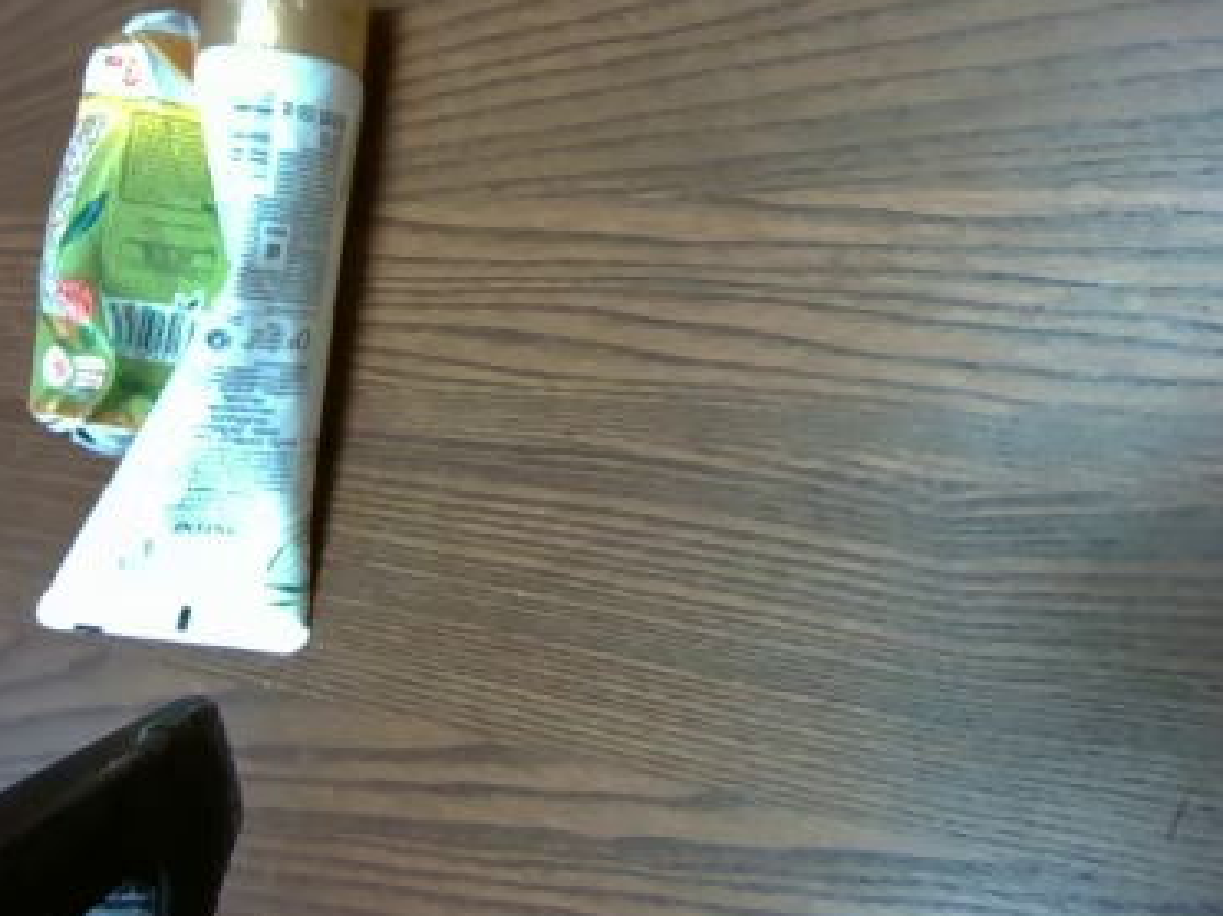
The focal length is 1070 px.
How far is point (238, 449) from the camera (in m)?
0.316
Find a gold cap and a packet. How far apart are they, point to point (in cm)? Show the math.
Gold cap: at (281, 8), depth: about 30.7 cm
Packet: at (136, 255), depth: about 33.7 cm
Difference in the image plane: about 9.0 cm
Depth difference = 33.7 - 30.7 = 3.0 cm
Total distance = sqrt(difference in the image plane^2 + depth difference^2) = sqrt(9.0^2 + 3.0^2) = 9.5 cm
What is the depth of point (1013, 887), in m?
0.261
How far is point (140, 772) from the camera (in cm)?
8.1
